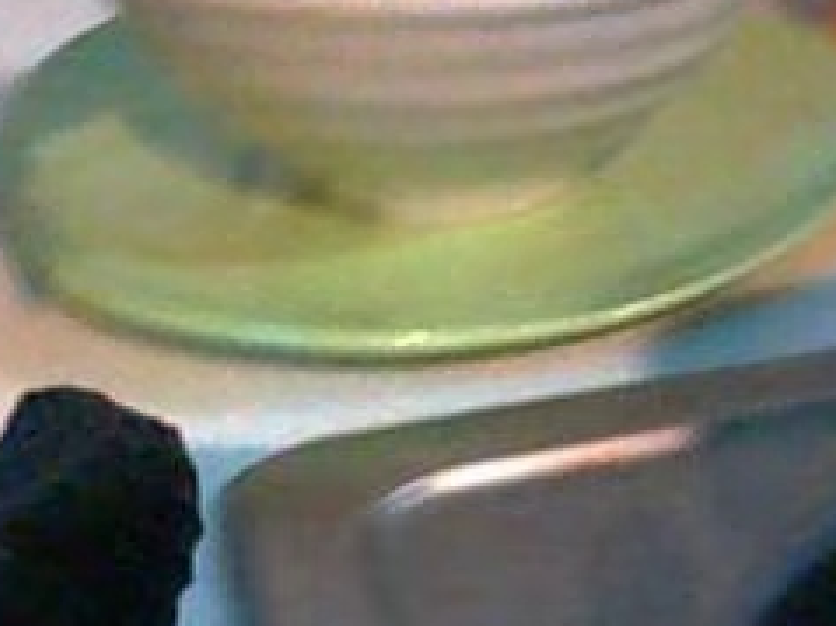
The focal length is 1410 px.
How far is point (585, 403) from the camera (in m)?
0.259
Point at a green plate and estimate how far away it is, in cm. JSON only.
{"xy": [148, 225], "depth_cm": 31.3}
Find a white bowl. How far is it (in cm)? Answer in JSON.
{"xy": [435, 22], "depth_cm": 25.5}
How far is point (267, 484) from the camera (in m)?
0.238
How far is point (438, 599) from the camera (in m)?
0.214
